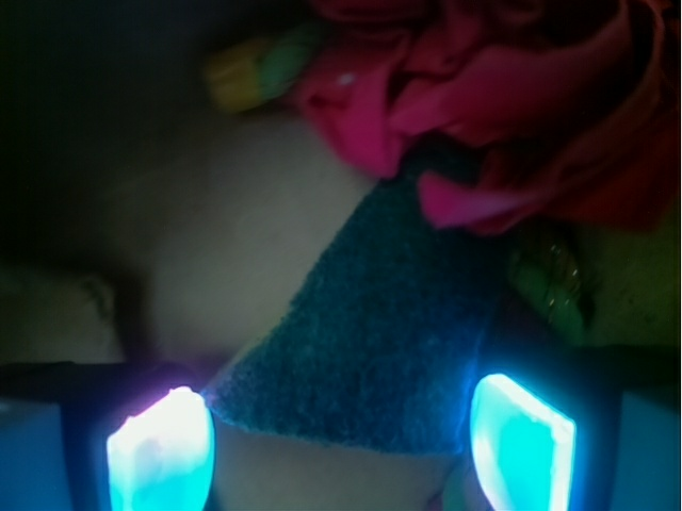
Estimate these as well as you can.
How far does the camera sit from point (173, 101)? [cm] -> Its depth is about 9 cm.
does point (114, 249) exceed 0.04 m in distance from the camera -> Yes
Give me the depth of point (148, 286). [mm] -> It's about 98 mm away.
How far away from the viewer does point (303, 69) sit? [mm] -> 81 mm from the camera.
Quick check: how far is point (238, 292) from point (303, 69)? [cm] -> It comes to 6 cm.
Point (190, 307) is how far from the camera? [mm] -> Around 98 mm.
